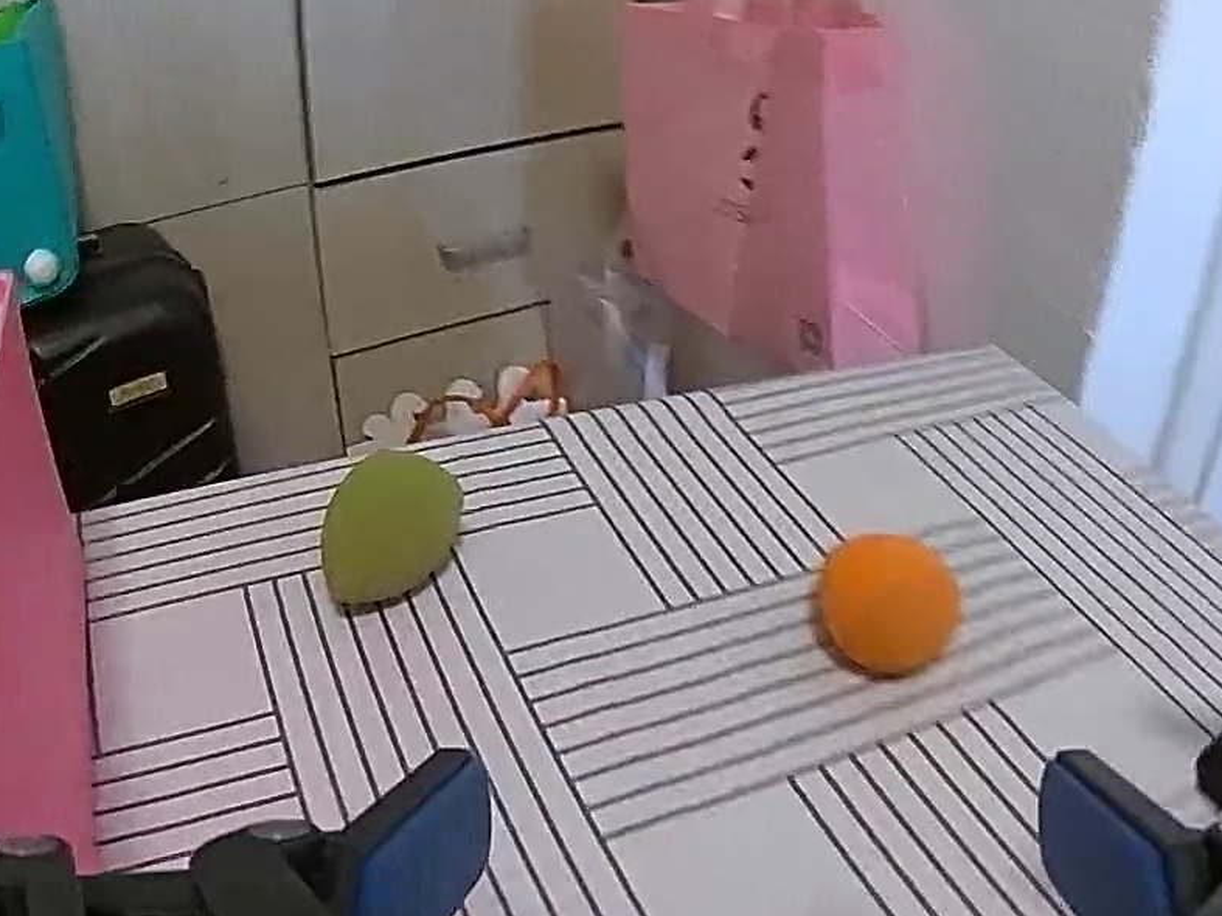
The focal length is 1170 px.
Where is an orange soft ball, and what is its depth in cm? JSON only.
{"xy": [890, 603], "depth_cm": 34.0}
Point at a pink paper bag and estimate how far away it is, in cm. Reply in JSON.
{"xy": [769, 179], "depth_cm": 85.4}
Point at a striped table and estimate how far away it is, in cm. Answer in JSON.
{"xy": [674, 895], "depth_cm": 28.1}
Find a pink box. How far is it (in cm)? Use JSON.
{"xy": [22, 534], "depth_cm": 25.4}
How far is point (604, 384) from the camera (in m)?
1.220
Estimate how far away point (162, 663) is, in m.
0.325
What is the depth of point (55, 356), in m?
0.739
